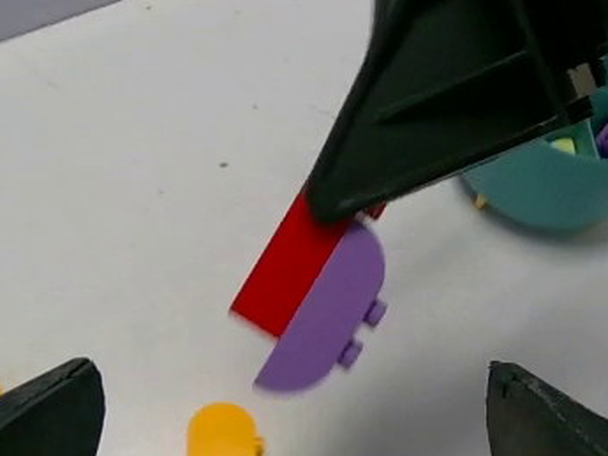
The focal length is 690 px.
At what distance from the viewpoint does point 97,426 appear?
0.146 m

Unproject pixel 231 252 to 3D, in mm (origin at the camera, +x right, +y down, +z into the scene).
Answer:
(-51, 18, 495)

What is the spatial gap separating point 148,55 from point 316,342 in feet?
1.525

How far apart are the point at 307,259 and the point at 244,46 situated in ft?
1.521

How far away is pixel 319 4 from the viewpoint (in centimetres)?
70.4

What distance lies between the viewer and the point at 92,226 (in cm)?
49.3

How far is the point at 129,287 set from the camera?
18.32 inches

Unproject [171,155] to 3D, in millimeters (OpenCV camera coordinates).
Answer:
(-102, -55, 547)

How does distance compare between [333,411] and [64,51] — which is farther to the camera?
[64,51]

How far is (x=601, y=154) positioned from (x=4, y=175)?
0.431 m

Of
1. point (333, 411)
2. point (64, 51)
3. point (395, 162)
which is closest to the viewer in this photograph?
point (395, 162)

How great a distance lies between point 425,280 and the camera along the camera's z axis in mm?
502

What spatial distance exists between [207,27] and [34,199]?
24.8 centimetres

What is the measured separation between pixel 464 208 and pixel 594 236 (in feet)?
0.355

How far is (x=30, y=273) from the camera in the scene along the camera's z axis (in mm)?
462

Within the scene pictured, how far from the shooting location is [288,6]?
2.280ft

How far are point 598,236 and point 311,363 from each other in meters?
0.412

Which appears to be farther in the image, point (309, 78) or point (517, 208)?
point (309, 78)

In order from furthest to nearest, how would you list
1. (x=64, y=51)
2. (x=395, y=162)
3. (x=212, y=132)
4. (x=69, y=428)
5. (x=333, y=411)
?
(x=64, y=51) > (x=212, y=132) > (x=333, y=411) > (x=395, y=162) > (x=69, y=428)

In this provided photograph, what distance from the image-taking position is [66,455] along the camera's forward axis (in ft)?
0.416

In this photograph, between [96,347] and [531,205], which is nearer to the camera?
[96,347]

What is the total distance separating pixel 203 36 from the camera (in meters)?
0.646

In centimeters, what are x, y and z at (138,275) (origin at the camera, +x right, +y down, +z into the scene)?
(-11.3, 3.3, 47.3)
